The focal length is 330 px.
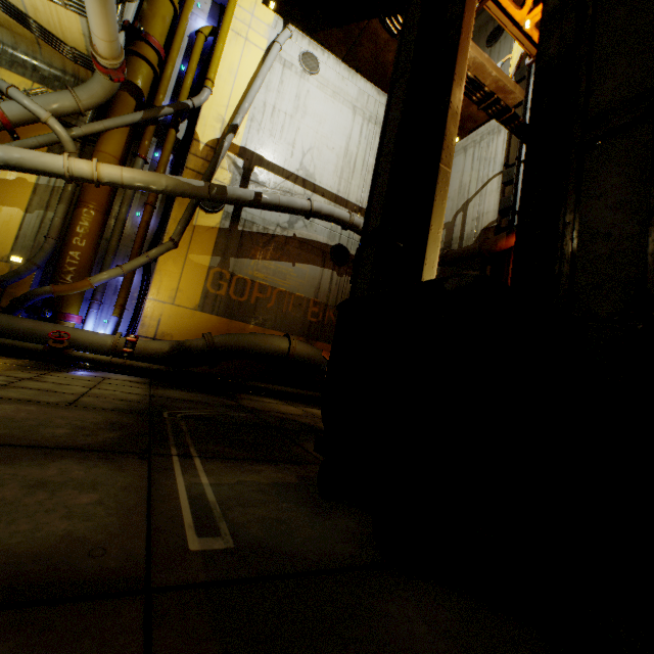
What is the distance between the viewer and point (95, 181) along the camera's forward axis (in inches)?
299

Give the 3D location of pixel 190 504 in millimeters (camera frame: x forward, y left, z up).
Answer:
(1726, 720, -936)

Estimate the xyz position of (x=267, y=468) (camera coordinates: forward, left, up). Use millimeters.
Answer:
(2584, 472, -1118)

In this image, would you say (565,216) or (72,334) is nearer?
(565,216)

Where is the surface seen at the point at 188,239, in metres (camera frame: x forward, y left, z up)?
(9.58, 4.06, 2.56)

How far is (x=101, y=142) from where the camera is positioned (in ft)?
27.9

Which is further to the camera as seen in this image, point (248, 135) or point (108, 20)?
point (248, 135)

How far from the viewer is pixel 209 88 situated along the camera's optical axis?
379 inches

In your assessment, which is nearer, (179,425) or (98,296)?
(179,425)

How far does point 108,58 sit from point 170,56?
3250 mm

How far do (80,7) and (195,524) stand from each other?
32.4 feet

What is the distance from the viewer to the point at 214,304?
9.84m

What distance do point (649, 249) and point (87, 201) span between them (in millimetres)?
10525

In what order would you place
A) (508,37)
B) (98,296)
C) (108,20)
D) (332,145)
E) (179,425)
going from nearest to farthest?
(179,425) → (108,20) → (98,296) → (332,145) → (508,37)

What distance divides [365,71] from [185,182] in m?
5.24

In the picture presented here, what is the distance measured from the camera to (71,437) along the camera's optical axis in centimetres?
239

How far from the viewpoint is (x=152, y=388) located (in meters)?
5.82

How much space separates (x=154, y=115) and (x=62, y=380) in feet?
25.7

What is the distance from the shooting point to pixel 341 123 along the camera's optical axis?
40.3 feet

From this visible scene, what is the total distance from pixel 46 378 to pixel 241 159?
27.7ft

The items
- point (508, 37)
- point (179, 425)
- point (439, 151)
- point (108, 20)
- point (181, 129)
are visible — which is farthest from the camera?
point (508, 37)

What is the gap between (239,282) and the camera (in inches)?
403

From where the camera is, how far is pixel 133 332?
9.21 m
